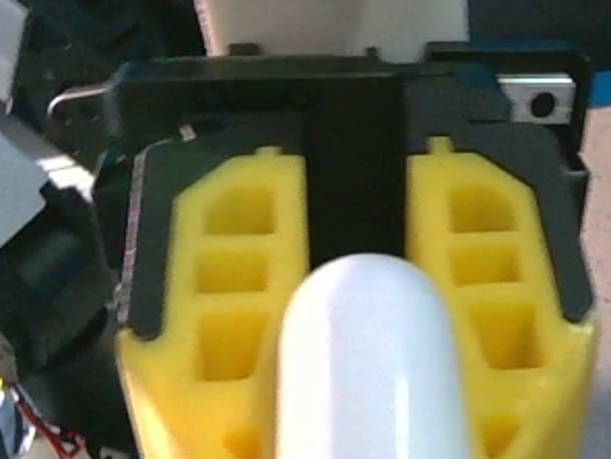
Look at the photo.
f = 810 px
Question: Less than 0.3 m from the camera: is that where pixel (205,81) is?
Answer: yes

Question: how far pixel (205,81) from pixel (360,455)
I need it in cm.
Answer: 8.6 cm

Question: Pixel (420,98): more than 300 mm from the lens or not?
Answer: no

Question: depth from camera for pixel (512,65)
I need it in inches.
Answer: 6.4 in

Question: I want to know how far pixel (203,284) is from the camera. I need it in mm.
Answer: 123 mm

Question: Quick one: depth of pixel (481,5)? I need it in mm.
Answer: 676 mm

